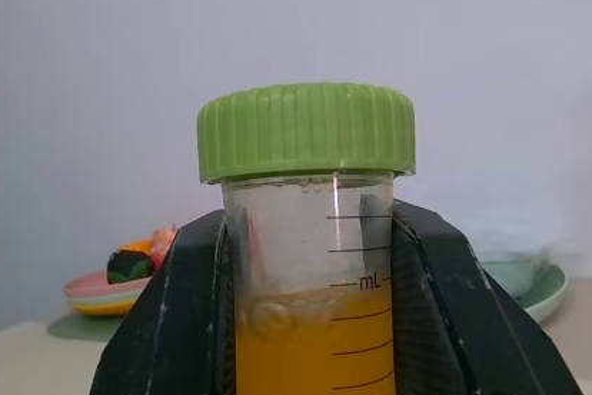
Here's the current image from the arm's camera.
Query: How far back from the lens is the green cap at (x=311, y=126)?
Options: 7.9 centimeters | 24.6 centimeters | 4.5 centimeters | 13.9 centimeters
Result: 7.9 centimeters
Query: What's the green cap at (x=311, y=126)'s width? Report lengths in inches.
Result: 0.5 inches
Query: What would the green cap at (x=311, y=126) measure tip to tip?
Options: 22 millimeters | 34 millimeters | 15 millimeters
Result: 34 millimeters
